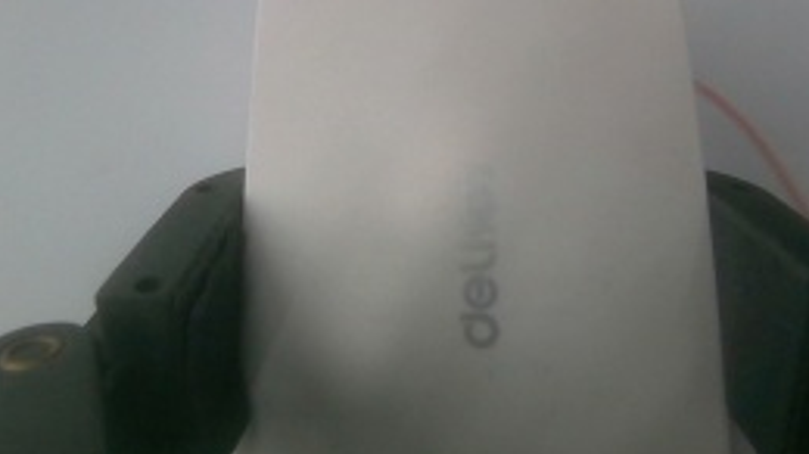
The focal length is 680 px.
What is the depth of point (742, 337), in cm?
7.8
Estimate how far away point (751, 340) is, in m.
0.077
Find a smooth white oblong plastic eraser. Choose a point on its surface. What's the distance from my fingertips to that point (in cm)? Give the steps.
Where the fingertips would meet: at (459, 216), depth ≈ 11.4 cm
Smooth white oblong plastic eraser: at (486, 359), depth ≈ 7.8 cm
Forward = object depth - fingertip depth = 7.8 - 11.4 = -3.6 cm
Right of the fingertips ≈ 0.0 cm
Down from the fingertips ≈ 1.4 cm
Total distance = √(forward² + right² + down²) = √((-3.6)² + 0.0² + 1.4²) = 3.9 cm
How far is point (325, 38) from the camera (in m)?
0.090
